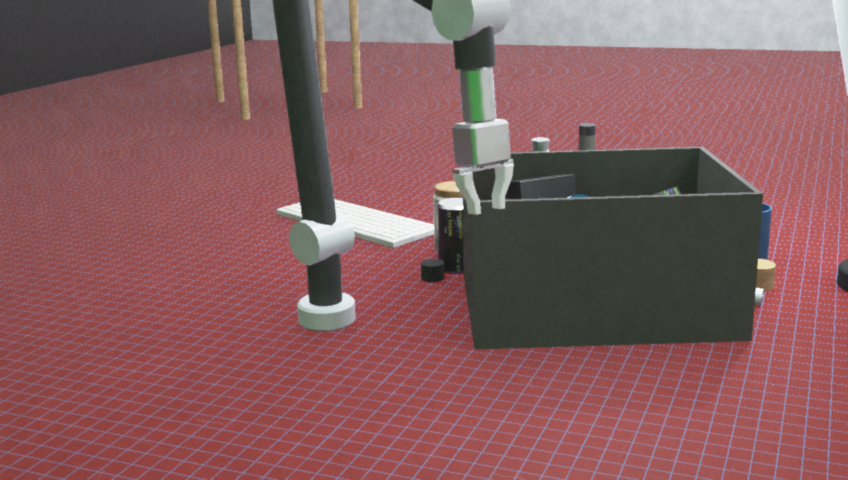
Input: Give me the direct distance from the cap @ [432, 270] to the keyboard @ [373, 224].
(A) 1.2 m
(B) 0.6 m
(C) 0.3 m
(D) 2.3 m
Output: (C)
Input: Give me the direct distance from the spot at [289, 186] to the can @ [450, 234].
(A) 0.7 m
(B) 0.4 m
Output: (A)
Input: Give me the direct distance from the spot at [121, 38] to the spot at [285, 223].
(A) 1.4 m
(B) 5.4 m
(C) 0.7 m
(D) 2.7 m
Output: (D)
Input: Give me the direct distance from the spot at [521, 247] to the spot at [744, 474].
(A) 0.3 m
(B) 0.4 m
Output: (B)
Input: Give me the direct distance from the spot at [527, 334] to the spot at [245, 1].
(A) 8.0 m
(B) 4.3 m
Output: (B)
